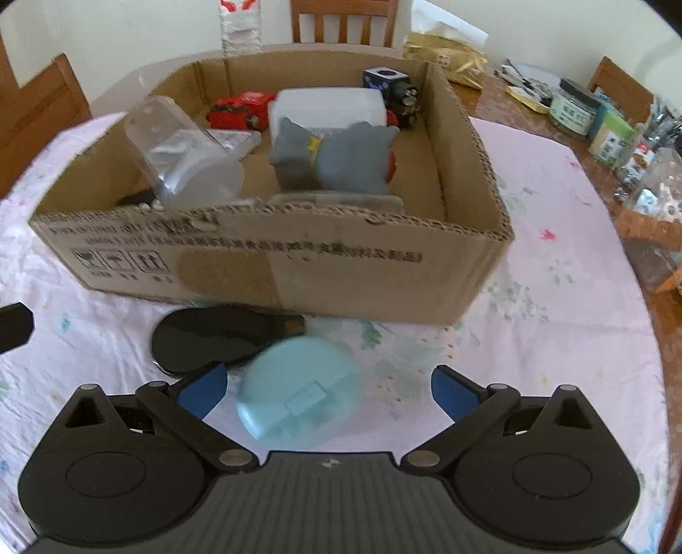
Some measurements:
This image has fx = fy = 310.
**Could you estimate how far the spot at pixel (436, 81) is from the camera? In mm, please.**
222

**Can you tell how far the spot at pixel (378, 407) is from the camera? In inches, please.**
5.9

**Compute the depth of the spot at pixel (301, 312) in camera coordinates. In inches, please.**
6.5

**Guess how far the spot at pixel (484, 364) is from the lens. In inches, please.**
6.3

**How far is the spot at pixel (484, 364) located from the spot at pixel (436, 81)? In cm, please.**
23.4

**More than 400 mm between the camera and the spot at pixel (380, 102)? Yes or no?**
No.

